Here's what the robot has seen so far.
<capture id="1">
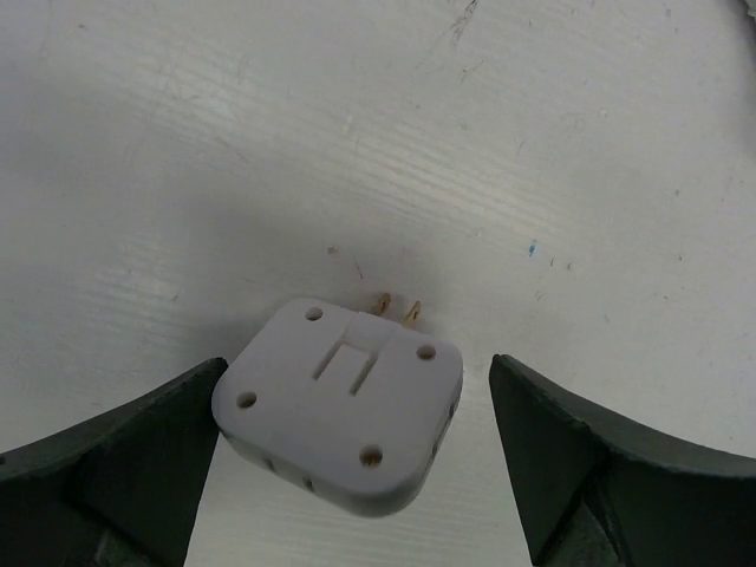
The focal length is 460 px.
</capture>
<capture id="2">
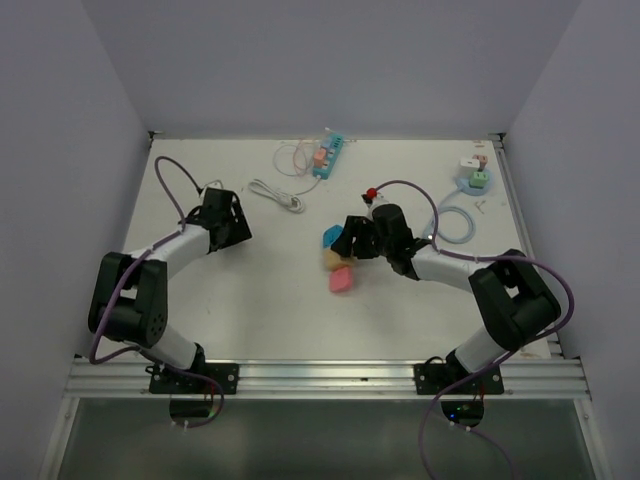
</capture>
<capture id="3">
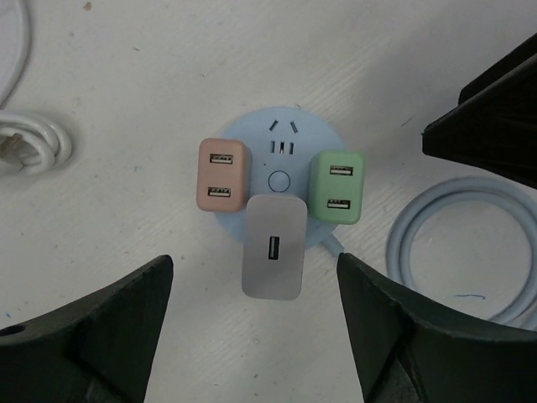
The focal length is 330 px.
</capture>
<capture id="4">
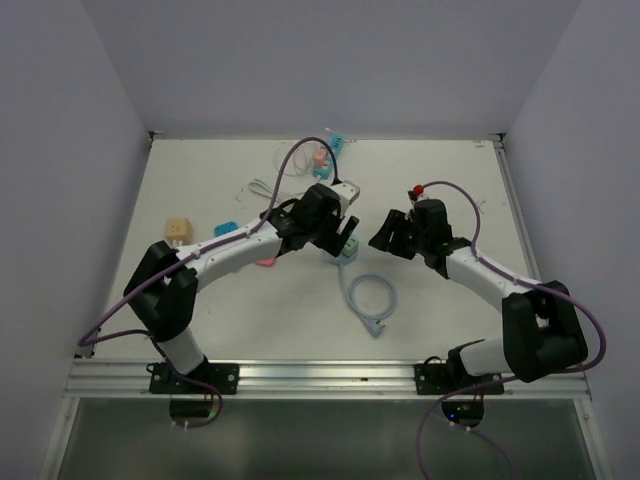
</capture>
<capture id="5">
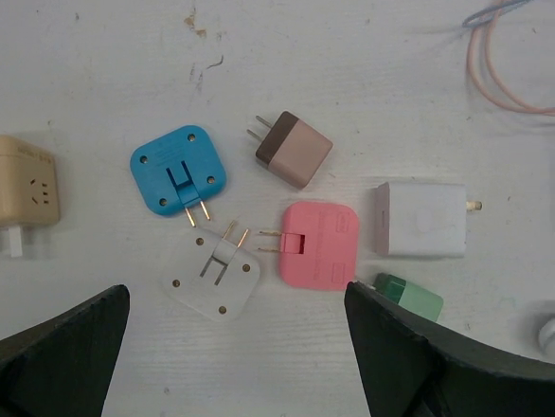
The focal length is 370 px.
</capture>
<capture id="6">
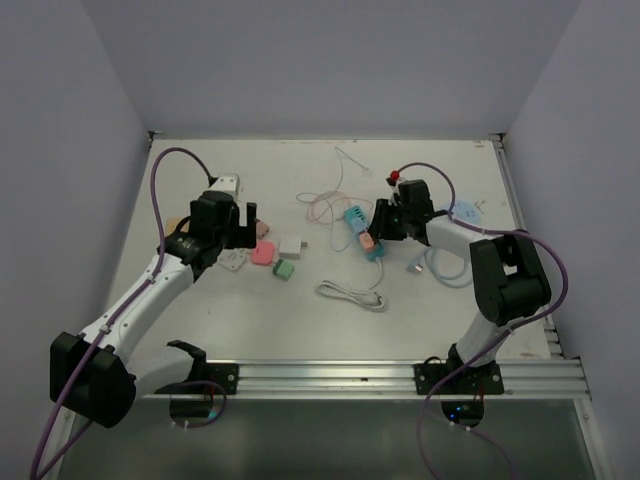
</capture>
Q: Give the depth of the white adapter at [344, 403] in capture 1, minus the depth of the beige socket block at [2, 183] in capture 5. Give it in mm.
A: -117
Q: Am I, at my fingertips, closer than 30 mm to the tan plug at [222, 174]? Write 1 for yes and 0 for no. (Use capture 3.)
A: 0
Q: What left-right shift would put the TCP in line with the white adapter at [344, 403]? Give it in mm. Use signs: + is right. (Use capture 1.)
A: -3
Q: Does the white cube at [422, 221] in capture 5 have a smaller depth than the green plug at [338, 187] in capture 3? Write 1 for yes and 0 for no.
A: 0
